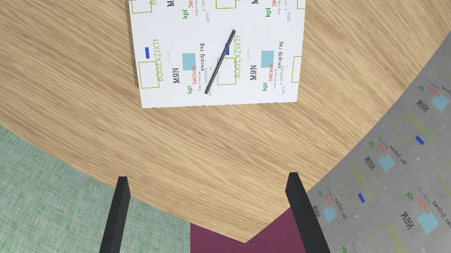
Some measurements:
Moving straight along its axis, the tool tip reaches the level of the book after 21.5 centimeters.
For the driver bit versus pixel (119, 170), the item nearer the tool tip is the driver bit.
